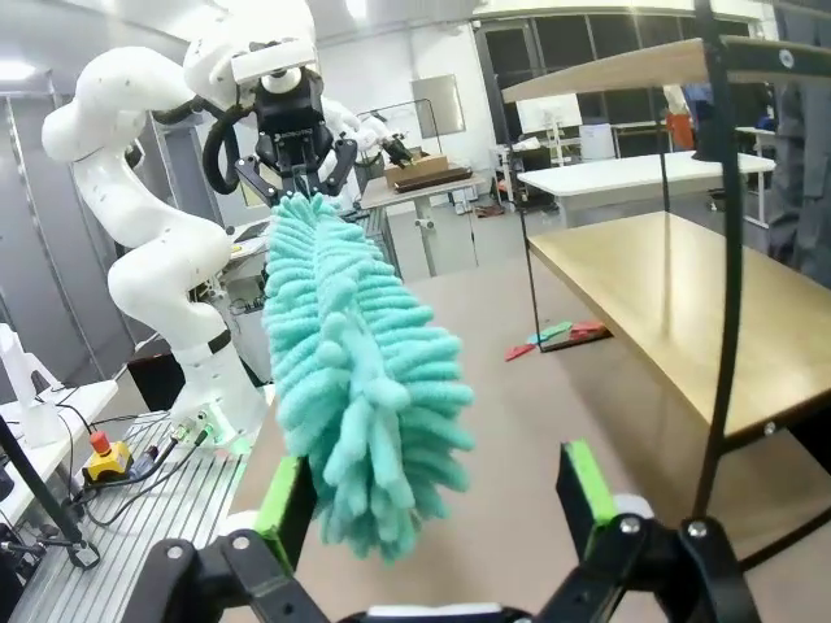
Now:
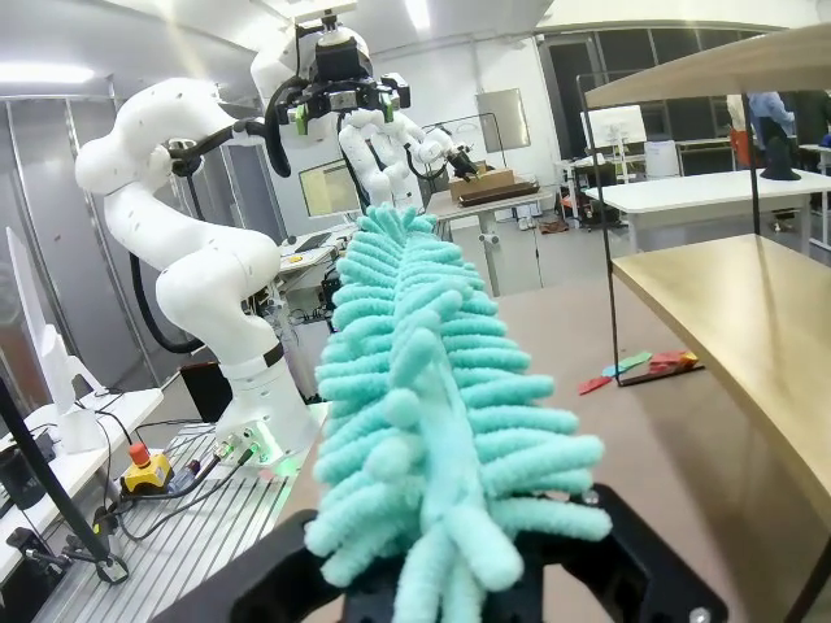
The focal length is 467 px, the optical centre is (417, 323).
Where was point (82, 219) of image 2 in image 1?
[24, 218]
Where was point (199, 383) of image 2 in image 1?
[145, 377]
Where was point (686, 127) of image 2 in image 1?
[622, 111]
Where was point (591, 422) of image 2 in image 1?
[516, 383]
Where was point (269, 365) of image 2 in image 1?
[214, 352]
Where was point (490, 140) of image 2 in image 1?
[425, 126]
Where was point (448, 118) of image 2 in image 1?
[384, 105]
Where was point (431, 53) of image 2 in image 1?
[367, 41]
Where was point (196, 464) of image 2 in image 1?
[154, 449]
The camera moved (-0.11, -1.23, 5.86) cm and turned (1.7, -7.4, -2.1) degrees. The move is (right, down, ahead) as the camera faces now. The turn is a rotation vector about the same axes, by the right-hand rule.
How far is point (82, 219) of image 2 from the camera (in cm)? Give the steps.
In image 1: (24, 218)
Lens distortion: too large to triangulate
Estimated depth: about 278.8 cm
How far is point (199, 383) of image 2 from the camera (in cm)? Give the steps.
In image 1: (145, 377)
Lens distortion: too large to triangulate
Estimated depth: about 210.2 cm
